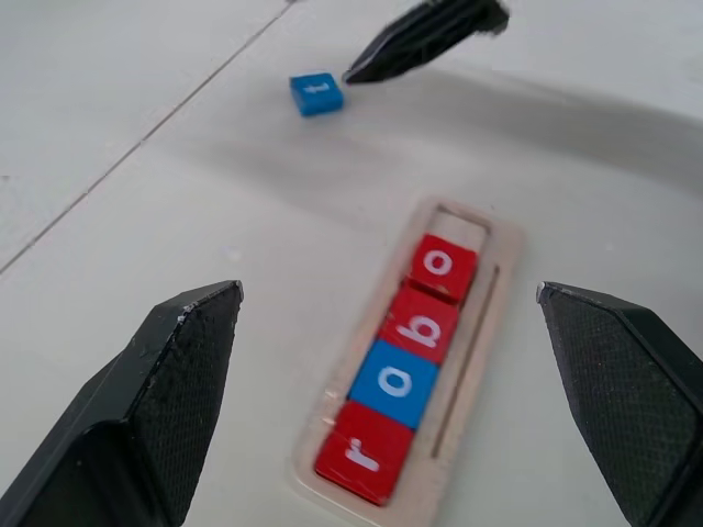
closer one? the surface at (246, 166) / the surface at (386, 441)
surface at (386, 441)
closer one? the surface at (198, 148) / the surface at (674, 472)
surface at (674, 472)
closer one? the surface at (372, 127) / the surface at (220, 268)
surface at (220, 268)
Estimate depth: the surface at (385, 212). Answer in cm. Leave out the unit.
24.5
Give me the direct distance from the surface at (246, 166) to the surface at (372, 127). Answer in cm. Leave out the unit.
8.5
